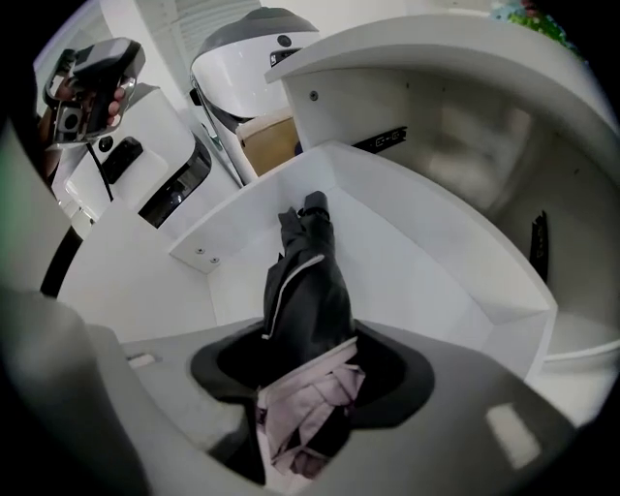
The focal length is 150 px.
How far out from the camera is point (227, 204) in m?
0.191

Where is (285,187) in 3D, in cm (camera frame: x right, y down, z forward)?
(-3.9, -9.4, 22.0)

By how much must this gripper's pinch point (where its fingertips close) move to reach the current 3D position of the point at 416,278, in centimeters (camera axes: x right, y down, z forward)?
(13.9, -1.4, 5.1)

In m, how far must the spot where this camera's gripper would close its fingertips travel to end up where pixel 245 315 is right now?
0.127

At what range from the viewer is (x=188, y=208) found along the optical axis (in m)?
0.427

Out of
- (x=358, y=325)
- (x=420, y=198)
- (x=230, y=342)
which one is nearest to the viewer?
(x=230, y=342)

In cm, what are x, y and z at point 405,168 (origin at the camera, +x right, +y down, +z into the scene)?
(11.1, -9.2, 14.1)

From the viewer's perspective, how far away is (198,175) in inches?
16.87

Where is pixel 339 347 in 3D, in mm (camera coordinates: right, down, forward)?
(18, 61, 78)

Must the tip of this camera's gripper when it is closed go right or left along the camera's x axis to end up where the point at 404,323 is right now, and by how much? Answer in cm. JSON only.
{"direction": "right", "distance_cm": 11.4}

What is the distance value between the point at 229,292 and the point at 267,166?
28.7cm

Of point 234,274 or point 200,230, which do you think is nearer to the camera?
point 200,230

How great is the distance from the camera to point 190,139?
374 millimetres

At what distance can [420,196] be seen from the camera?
0.435 ft

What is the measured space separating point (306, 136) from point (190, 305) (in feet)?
1.008

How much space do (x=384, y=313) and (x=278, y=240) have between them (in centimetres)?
18.3

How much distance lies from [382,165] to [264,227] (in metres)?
0.199

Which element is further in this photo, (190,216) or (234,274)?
(190,216)

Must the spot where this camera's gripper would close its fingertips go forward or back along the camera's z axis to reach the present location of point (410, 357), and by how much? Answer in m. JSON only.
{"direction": "back", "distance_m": 0.056}

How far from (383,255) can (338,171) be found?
15.7 cm

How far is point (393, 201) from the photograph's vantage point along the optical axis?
0.172 metres

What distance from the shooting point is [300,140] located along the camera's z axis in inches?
8.20

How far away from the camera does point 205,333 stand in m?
0.065

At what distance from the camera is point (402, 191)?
15.1cm

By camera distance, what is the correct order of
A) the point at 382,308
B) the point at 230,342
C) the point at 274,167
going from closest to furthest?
the point at 230,342 → the point at 382,308 → the point at 274,167

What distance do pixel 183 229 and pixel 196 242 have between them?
37.5 cm

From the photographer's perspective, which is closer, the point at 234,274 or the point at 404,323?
the point at 404,323
